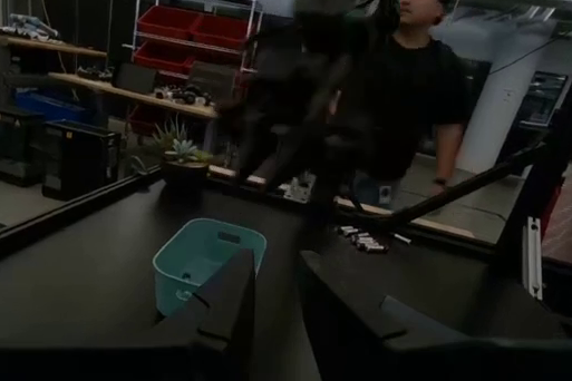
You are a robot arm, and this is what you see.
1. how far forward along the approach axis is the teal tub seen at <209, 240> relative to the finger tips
~34.8 centimeters
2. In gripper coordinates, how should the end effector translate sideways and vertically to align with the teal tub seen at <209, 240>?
Left 5.6 centimeters, down 16.0 centimeters
